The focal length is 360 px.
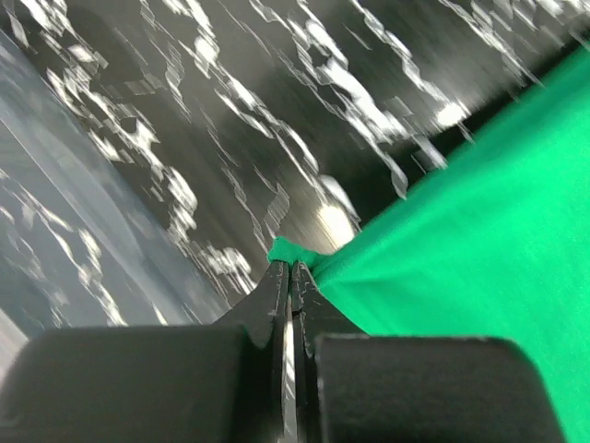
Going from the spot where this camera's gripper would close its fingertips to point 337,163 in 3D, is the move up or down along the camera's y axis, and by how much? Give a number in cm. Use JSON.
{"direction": "up", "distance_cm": 6.4}

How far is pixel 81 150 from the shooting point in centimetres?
29.5

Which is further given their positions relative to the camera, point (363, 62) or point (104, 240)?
point (104, 240)

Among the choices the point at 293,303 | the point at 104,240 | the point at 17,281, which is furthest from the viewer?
the point at 17,281

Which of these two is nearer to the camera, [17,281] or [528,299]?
[528,299]

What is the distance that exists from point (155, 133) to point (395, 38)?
188mm

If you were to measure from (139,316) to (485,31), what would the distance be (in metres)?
0.35

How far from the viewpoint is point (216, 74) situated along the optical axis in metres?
0.26

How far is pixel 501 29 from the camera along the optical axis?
220 mm

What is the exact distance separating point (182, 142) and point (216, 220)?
0.215ft

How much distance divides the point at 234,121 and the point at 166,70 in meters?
0.06

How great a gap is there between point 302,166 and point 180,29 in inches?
5.17

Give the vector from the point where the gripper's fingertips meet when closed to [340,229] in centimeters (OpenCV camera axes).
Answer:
(3.6, -1.6, 12.5)

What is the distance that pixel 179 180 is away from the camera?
0.29 metres

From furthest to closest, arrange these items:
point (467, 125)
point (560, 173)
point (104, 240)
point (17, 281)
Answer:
point (17, 281), point (104, 240), point (467, 125), point (560, 173)

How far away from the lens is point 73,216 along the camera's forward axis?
31.5 cm

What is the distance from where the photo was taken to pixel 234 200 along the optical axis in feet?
0.93

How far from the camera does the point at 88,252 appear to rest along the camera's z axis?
323 mm

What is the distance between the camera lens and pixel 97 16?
0.865 ft

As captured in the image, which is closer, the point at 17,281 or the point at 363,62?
the point at 363,62

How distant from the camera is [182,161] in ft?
0.93

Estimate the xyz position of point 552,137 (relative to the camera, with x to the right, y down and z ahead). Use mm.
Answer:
(152, -52, 210)

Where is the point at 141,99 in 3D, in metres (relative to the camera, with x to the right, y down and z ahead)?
(-0.119, -0.097, 0.275)

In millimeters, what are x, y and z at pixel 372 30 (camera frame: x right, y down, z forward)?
(50, -127, 233)

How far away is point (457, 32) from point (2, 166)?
0.38 m

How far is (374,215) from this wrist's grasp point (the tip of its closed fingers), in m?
0.13

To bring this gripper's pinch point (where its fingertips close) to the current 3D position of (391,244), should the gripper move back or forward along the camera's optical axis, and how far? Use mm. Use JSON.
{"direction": "forward", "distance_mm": 96}
